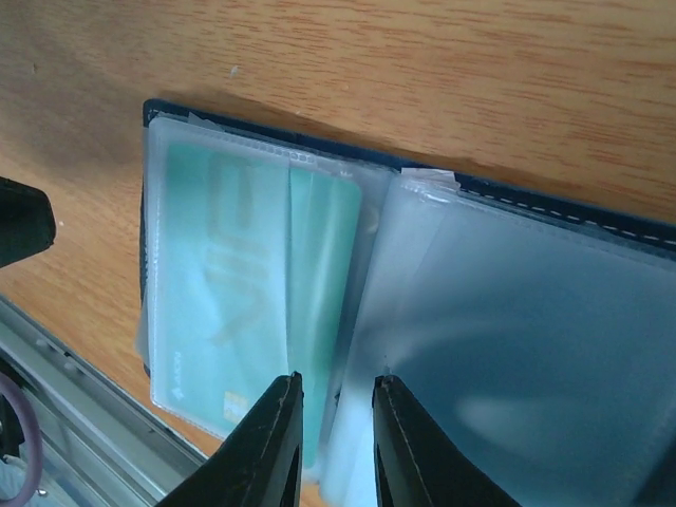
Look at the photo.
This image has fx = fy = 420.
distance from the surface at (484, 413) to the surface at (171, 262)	8.9 cm.
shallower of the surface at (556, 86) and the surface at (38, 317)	The surface at (556, 86).
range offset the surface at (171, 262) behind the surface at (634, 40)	5.0 cm.
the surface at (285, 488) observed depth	8.2 cm.
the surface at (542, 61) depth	7.5 cm.
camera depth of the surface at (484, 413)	8.5 cm.
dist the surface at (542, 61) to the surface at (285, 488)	9.5 cm.
